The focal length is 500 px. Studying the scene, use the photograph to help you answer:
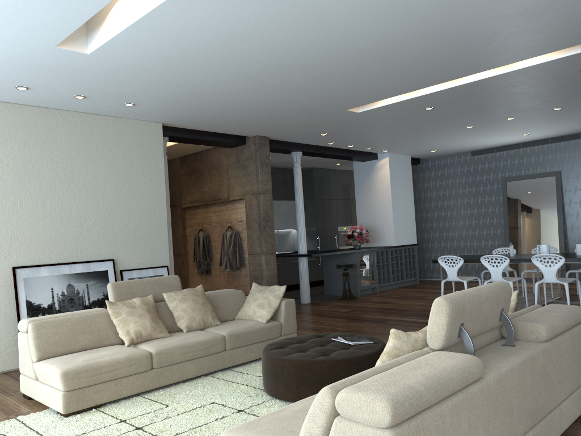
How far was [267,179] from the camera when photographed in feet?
27.7

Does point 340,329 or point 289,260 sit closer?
point 340,329

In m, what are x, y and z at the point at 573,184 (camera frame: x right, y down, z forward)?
(5.73, -0.68, 10.17)

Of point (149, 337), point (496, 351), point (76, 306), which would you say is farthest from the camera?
point (76, 306)

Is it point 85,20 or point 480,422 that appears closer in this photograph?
point 480,422

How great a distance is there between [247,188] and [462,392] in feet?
22.1

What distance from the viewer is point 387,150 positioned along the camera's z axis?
35.3ft

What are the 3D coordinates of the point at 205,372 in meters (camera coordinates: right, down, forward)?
(-0.79, 1.44, 4.71)

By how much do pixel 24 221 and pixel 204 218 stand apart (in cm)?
413

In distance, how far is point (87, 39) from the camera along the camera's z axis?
4441 millimetres

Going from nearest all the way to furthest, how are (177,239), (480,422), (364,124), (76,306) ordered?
1. (480,422)
2. (76,306)
3. (364,124)
4. (177,239)

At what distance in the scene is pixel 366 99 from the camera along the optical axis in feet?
21.5

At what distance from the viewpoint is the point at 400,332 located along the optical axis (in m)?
2.49

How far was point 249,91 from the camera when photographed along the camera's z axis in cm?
584

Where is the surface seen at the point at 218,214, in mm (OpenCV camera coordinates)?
(-1327, -68, 9304)

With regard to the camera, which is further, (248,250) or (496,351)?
(248,250)

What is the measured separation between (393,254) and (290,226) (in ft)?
9.09

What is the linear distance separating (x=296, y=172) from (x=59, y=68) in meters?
5.43

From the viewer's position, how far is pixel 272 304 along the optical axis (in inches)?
216

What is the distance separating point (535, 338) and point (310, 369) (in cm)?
158

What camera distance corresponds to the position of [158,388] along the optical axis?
4.44 metres

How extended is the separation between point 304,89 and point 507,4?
2.50 metres

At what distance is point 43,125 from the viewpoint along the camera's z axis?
596cm
